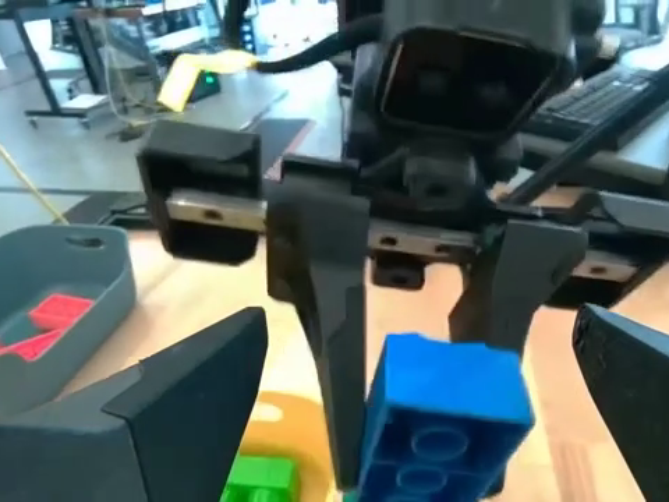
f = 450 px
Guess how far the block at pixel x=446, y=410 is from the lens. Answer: approx. 9 cm
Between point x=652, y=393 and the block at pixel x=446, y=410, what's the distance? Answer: approx. 4 cm
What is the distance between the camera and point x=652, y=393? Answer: approx. 7 cm
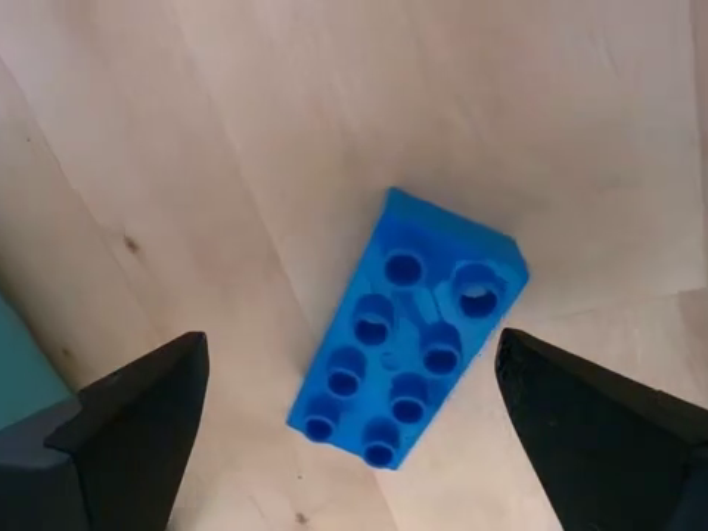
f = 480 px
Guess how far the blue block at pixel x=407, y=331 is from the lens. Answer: approx. 12 cm
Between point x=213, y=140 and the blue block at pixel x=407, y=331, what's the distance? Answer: approx. 7 cm
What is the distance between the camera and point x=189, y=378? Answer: approx. 9 cm
